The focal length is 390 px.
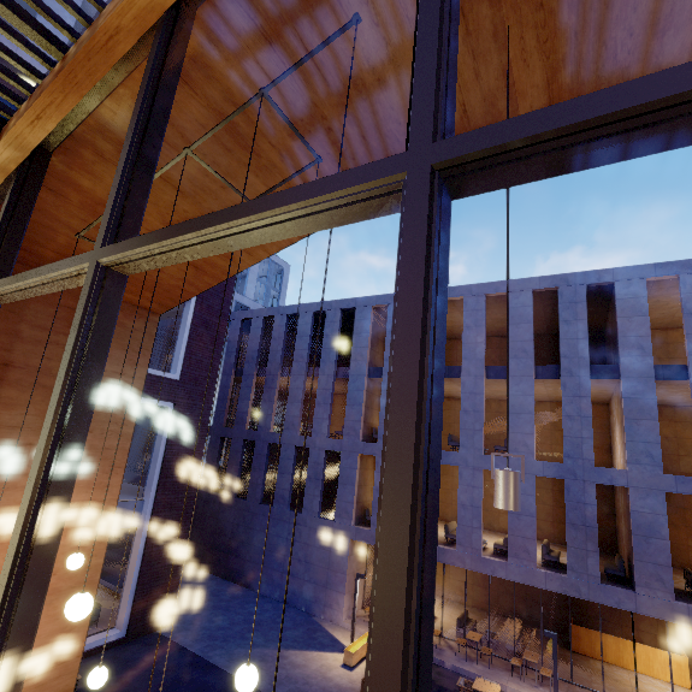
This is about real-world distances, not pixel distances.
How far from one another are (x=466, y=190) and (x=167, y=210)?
4.49 meters

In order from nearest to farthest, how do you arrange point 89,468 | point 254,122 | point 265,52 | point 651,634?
point 265,52, point 254,122, point 89,468, point 651,634

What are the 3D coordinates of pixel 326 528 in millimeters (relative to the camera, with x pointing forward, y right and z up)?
(19278, -988, -9192)

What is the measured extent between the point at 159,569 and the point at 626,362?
20276 mm

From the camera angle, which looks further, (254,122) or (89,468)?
(89,468)

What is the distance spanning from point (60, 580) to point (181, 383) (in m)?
11.8

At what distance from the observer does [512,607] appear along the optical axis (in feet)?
67.4

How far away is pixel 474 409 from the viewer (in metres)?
17.4

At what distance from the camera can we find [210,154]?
4.15 m

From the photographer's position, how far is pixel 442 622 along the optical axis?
17519mm

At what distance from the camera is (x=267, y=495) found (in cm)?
2520

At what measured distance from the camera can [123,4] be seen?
8.66 ft

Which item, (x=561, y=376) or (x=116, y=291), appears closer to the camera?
(x=116, y=291)

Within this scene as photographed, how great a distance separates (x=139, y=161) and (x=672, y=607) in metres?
18.5

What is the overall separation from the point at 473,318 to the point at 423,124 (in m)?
18.2

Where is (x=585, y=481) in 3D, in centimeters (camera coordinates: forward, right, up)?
(1475, 899, -512)

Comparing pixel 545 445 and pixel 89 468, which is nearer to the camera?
pixel 89 468

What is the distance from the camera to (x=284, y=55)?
3392 mm

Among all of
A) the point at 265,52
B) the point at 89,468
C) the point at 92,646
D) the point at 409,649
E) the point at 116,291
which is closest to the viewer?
the point at 409,649

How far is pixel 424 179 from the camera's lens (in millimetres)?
1231

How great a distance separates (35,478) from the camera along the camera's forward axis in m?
1.92

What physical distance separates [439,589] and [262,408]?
48.3 feet

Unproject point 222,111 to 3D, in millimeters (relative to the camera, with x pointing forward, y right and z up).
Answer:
(3743, -1217, 2295)
